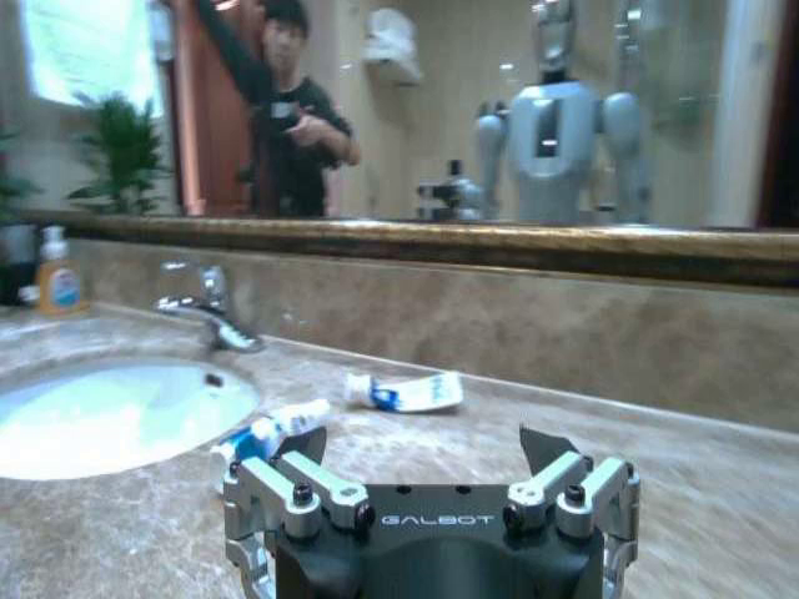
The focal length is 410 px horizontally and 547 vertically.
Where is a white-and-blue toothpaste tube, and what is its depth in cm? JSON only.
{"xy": [440, 392], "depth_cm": 54.4}
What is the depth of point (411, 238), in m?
0.648
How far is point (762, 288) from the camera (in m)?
0.472
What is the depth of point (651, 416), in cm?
51.9
